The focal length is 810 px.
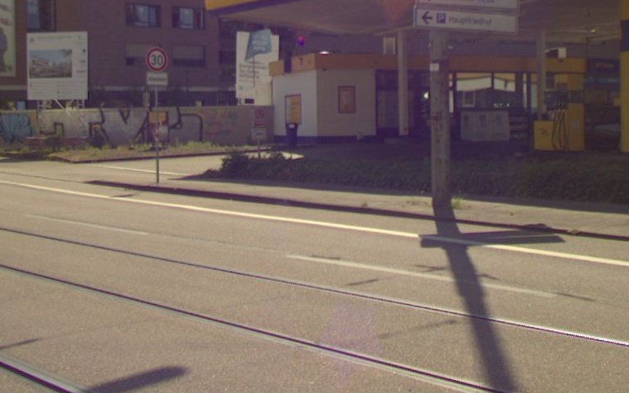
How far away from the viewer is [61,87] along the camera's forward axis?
36.5 meters

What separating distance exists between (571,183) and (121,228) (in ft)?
25.3

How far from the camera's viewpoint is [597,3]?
2607 centimetres

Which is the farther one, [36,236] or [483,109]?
[483,109]

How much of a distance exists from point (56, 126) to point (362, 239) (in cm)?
3036

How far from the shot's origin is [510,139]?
34.7 meters

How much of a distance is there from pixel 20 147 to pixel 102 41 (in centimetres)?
2169

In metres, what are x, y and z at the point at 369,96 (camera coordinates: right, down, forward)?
(2.17, -3.93, 32.59)

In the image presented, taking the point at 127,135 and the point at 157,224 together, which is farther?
the point at 127,135

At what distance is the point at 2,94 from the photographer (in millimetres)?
54540

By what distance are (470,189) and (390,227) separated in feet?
15.1

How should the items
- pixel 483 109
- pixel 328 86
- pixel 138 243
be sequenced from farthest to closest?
pixel 483 109
pixel 328 86
pixel 138 243

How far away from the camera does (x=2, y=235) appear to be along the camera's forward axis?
11.0m

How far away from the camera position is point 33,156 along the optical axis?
1315 inches

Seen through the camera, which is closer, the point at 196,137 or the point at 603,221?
the point at 603,221

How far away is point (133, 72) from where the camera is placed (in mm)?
59720

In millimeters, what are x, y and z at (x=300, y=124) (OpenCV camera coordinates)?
(-612, -2893, 33285)

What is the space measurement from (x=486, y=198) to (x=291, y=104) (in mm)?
20013

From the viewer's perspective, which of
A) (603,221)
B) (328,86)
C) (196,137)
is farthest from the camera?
(196,137)

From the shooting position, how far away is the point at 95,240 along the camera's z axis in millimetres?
10696

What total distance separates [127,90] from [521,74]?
3343cm

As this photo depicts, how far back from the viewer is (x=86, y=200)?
1670cm

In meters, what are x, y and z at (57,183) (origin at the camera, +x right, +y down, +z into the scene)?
(-7.45, -0.39, 23.27)
